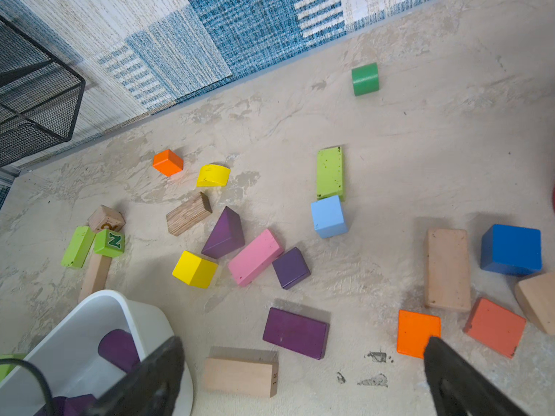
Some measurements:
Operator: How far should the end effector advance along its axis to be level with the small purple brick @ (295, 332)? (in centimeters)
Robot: 10.0
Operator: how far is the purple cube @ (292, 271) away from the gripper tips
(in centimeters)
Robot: 16.0
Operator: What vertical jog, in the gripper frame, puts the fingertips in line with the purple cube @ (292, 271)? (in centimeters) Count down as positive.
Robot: 7.4
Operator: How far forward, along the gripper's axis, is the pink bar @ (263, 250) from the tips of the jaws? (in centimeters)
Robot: 16.7
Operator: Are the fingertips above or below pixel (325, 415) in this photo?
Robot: above
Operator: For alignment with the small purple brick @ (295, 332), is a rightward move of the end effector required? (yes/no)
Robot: no
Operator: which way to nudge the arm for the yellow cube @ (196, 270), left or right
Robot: left
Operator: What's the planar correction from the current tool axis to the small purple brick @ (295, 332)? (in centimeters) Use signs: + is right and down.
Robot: [-1.0, 10.8]
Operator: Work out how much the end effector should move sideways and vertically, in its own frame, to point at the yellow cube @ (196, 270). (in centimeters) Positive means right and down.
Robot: [-12.4, 8.6]
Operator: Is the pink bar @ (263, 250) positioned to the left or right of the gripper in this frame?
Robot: left
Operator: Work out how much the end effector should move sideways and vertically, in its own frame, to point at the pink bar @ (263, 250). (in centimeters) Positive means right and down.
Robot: [-4.8, 6.7]
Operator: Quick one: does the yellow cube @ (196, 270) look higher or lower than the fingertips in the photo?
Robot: higher
